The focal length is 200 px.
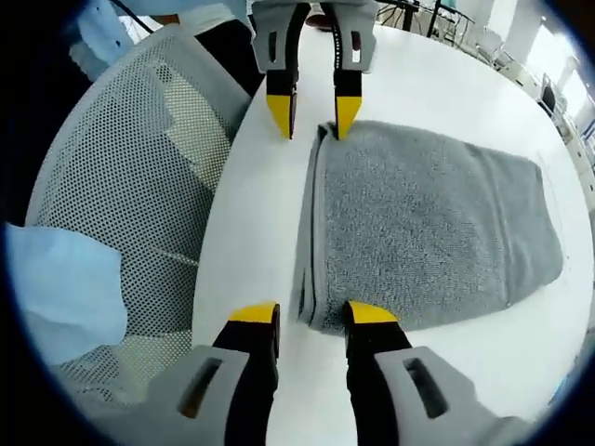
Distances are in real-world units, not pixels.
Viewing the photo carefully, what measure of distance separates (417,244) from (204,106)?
0.836 ft

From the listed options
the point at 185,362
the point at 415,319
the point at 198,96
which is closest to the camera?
the point at 185,362

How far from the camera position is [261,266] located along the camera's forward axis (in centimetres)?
14.4

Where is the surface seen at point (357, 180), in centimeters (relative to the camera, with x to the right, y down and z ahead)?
(4.2, -2.9, 15.3)

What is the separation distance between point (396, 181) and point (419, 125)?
0.314 feet

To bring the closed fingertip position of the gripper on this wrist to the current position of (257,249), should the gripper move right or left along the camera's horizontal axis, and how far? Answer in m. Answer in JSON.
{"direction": "left", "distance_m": 0.049}

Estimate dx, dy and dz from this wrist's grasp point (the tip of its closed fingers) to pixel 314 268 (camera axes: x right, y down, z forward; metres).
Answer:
(-0.005, -0.020, 0.003)

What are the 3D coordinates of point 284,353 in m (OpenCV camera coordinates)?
(-0.016, 0.102, 0.119)

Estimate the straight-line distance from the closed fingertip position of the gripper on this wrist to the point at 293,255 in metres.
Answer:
0.038

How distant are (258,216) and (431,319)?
16.0 centimetres

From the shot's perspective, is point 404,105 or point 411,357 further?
point 404,105

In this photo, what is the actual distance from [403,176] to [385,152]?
27mm

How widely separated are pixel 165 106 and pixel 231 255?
6.57 inches

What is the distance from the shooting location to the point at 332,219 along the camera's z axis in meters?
0.143

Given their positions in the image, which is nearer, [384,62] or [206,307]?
[206,307]

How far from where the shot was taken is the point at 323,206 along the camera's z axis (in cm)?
14.8

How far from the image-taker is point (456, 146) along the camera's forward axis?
0.528 feet

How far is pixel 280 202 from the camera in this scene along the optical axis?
6.33 inches

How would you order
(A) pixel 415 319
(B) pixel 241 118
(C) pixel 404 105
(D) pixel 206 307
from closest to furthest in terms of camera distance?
(A) pixel 415 319 → (D) pixel 206 307 → (C) pixel 404 105 → (B) pixel 241 118

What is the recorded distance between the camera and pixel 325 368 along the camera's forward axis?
0.112 meters

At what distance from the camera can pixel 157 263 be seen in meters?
0.132

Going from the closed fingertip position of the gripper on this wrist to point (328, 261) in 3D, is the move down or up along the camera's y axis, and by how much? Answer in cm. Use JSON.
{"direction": "up", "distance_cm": 2.5}

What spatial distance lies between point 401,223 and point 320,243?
0.208 ft

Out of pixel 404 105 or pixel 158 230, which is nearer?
pixel 158 230

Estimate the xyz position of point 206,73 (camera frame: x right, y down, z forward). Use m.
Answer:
(-0.114, -0.165, 0.159)

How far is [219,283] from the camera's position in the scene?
0.141 metres

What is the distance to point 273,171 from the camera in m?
0.172
